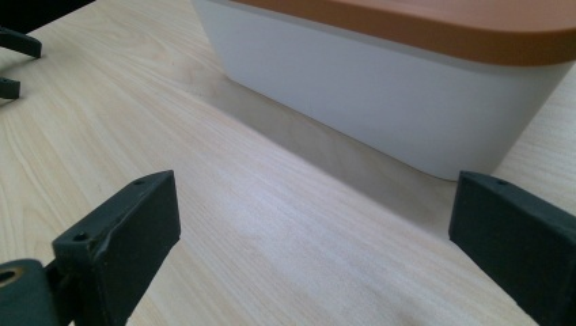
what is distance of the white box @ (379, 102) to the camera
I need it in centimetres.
About 16.0 cm.
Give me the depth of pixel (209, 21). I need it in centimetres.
About 22.4 cm.
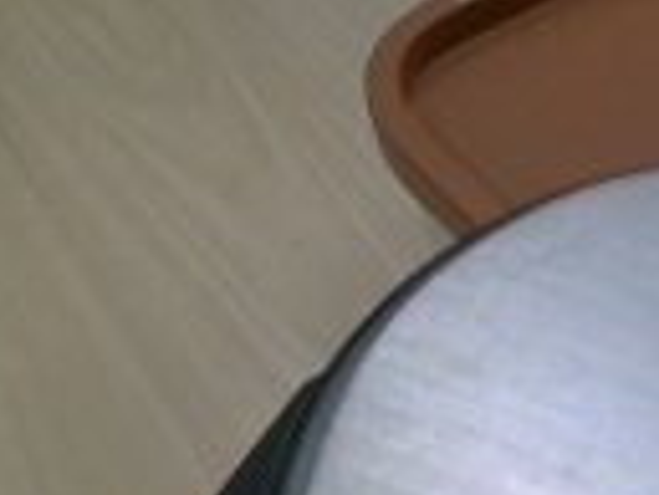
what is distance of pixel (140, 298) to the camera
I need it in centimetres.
About 35.6 cm.
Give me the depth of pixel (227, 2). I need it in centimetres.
About 45.6 cm.
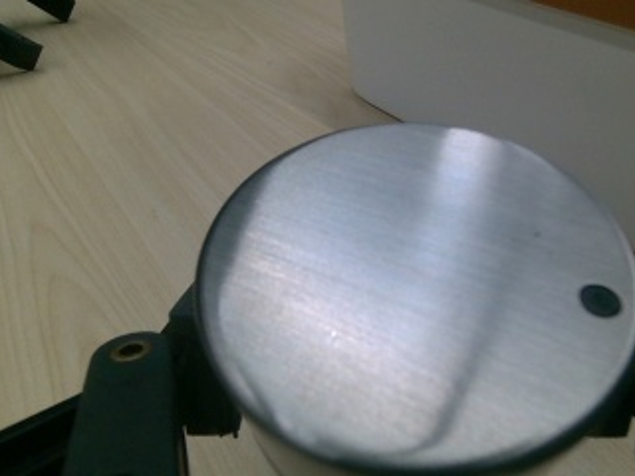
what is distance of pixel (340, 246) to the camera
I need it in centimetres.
About 7.3 cm.
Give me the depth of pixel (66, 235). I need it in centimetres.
About 21.3 cm.
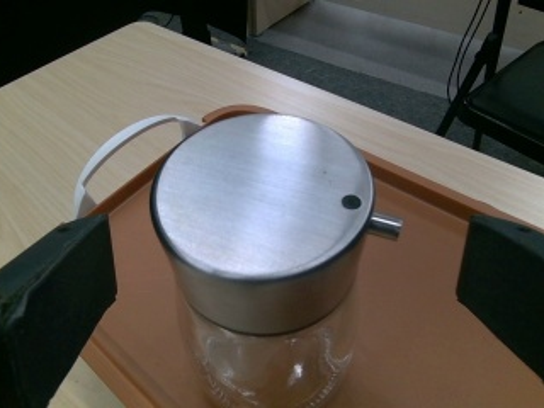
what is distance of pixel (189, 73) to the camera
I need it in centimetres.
About 47.0 cm.
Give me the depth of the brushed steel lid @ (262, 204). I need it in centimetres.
About 8.1 cm.
